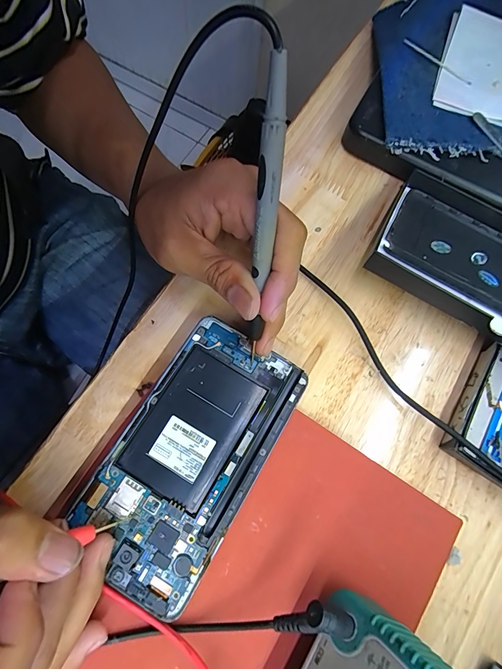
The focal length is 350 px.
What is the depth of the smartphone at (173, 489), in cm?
19.9
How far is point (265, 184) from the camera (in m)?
0.166
